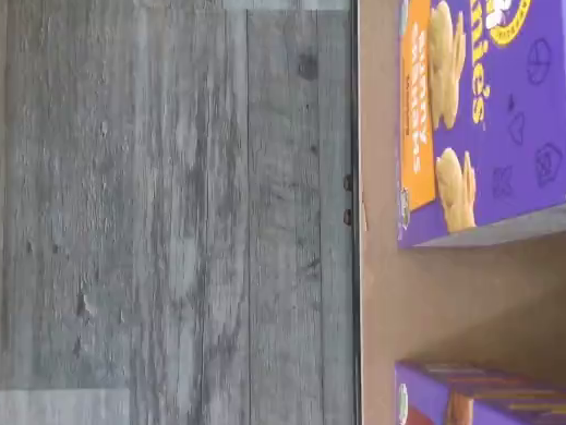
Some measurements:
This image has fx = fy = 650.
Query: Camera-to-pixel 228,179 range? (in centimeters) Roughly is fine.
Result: Roughly 43 cm from the viewpoint.
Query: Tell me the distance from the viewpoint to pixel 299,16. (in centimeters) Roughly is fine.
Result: Approximately 45 cm.
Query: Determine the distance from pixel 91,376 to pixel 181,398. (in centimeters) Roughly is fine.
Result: Roughly 6 cm.
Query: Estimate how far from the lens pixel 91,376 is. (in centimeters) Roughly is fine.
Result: I'd say 42 cm.
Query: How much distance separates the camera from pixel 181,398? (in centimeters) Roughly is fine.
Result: Estimated at 42 cm.
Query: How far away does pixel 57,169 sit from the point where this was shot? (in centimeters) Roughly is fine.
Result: The depth is 43 cm.
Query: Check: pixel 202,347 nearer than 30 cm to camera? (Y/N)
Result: N.
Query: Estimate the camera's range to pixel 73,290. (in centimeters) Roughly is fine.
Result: The camera is 42 cm from pixel 73,290.
